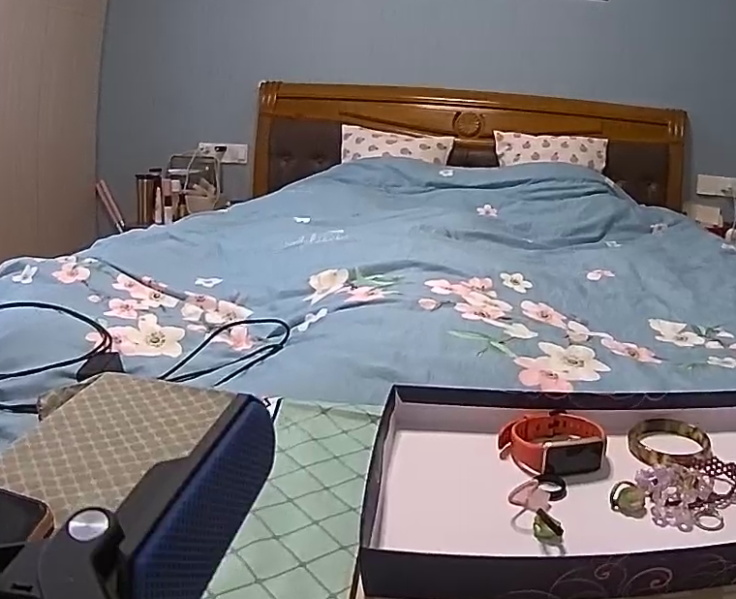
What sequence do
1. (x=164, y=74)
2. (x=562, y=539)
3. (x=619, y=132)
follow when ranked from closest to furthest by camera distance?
1. (x=562, y=539)
2. (x=619, y=132)
3. (x=164, y=74)

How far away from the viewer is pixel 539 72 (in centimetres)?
229.4

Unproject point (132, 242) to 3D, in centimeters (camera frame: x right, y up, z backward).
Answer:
(-55.0, 11.3, -129.8)

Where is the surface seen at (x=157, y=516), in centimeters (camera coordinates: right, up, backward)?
(-3.4, -3.3, -8.3)

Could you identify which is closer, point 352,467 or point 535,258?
point 352,467

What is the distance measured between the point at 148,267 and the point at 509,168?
1.44 meters

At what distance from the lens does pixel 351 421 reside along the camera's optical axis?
446mm

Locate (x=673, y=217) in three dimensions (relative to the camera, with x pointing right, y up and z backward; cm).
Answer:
(107.7, 28.0, -190.4)

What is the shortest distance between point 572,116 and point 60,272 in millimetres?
1987

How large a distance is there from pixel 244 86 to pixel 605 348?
7.402 ft

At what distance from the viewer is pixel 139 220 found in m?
2.50

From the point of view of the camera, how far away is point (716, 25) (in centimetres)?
206.5

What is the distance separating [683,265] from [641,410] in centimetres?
109.2

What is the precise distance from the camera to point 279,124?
248.6cm

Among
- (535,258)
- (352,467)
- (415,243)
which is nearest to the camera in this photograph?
(352,467)

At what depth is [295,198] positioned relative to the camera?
191.2 cm

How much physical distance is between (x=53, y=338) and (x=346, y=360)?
43.7 centimetres

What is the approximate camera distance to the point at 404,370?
66.4 centimetres

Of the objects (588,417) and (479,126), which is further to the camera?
(479,126)

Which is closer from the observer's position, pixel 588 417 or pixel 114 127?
pixel 588 417

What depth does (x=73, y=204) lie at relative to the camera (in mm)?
2676

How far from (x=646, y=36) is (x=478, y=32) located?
0.73m

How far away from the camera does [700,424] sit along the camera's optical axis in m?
0.41
